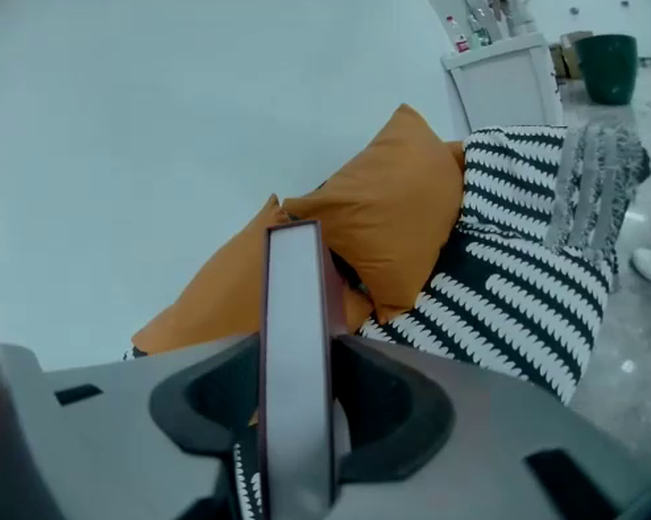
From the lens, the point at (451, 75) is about 25.0in away.
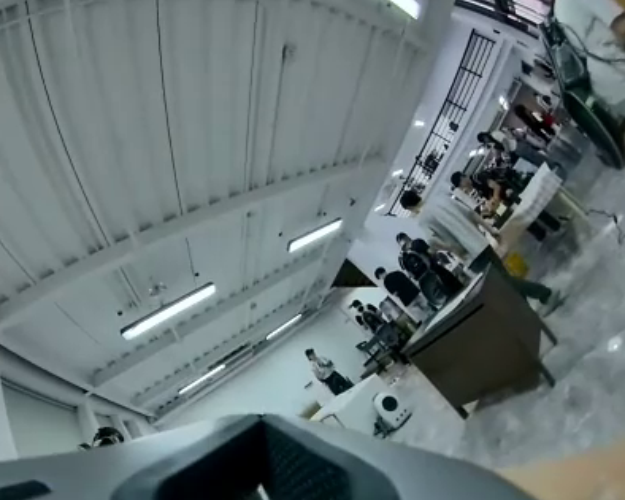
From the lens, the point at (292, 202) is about 123.1in away.
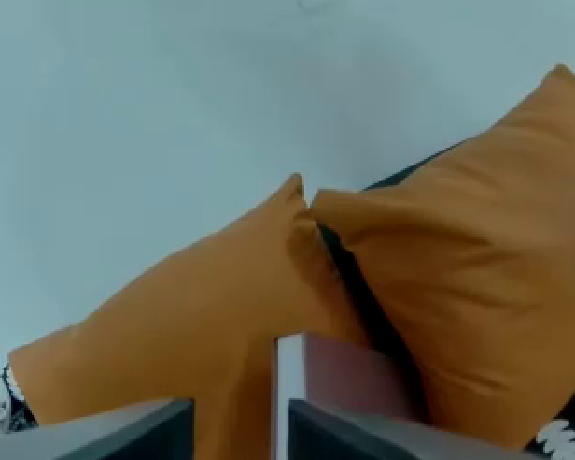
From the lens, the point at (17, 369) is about 10.0in away.
